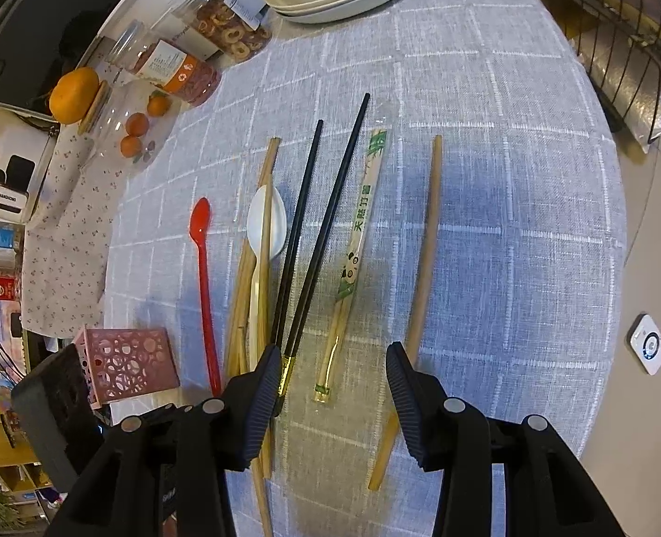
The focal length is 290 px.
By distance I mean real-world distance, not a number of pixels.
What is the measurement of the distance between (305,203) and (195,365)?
18.2 cm

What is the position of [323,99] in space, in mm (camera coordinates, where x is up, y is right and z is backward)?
(138, -6, -206)

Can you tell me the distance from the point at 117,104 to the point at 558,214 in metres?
0.470

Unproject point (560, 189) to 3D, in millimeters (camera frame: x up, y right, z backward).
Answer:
(49, 135, -125)

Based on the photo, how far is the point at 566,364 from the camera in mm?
114

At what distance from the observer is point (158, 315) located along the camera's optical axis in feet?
0.915

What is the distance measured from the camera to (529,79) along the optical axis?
13.2 cm

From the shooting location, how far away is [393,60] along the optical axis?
7.11 inches

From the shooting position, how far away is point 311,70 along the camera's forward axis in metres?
0.216

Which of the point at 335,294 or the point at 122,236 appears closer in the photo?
the point at 335,294

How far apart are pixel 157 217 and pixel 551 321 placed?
0.386 m

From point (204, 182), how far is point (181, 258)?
0.080m

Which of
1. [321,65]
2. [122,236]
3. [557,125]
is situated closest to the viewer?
[557,125]

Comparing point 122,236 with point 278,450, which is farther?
point 122,236

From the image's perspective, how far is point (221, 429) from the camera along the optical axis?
6.6 cm

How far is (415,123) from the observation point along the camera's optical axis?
170mm

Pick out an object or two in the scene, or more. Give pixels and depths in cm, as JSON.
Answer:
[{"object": "lone wooden chopstick", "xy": [426, 251], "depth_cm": 16.0}, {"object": "pink perforated basket", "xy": [129, 362], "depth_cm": 21.5}]

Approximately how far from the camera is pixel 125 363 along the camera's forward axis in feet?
0.689
